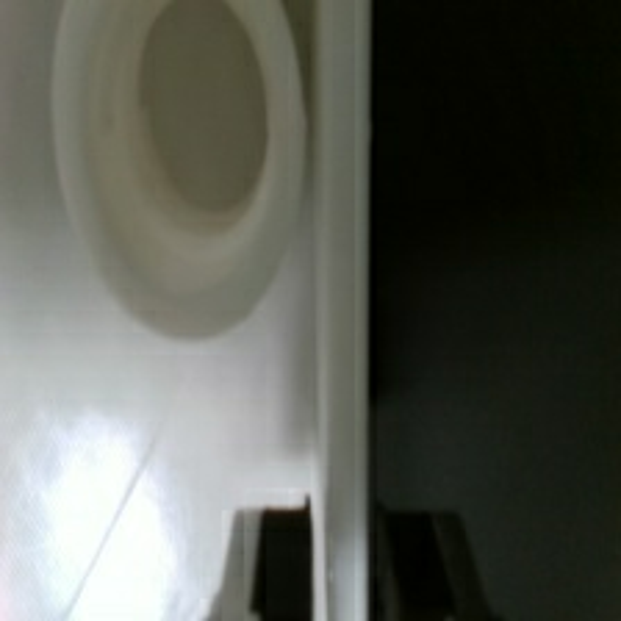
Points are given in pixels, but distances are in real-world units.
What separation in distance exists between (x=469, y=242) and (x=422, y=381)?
0.02m

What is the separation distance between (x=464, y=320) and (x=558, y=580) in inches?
2.23

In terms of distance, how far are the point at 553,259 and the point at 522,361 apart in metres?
0.02

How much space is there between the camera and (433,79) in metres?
0.10

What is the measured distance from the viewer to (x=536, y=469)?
123 mm

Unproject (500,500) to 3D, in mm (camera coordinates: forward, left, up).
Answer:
(124, -52, -31)

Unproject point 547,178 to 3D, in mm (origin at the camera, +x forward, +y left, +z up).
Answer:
(110, -58, 18)

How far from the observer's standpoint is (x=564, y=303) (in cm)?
11.5

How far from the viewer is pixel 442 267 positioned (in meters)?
0.11

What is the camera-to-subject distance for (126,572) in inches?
5.11

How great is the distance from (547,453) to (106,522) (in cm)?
12.6

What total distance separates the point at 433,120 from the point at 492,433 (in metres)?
0.05

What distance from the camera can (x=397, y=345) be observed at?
0.378ft

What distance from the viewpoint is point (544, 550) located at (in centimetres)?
12.8

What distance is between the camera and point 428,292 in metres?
0.11

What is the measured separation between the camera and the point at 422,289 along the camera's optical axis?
0.371ft

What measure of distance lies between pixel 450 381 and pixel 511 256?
0.93 inches

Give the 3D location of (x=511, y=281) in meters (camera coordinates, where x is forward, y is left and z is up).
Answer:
(0.114, -0.051, 0.004)
